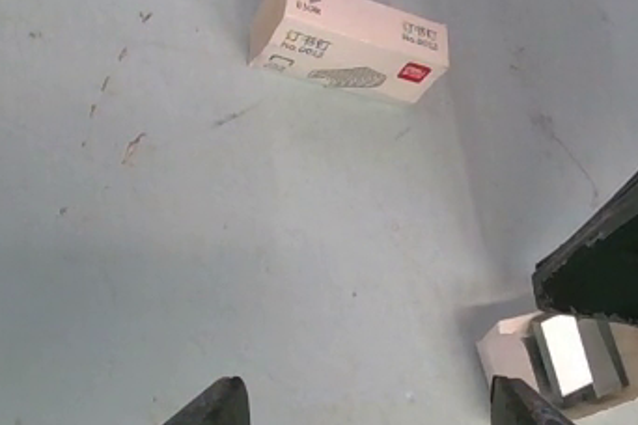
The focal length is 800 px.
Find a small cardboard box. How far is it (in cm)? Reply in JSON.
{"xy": [342, 41], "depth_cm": 23.2}
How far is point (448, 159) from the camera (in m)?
0.271
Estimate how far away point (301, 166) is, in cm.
24.4
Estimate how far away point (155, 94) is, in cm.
22.8
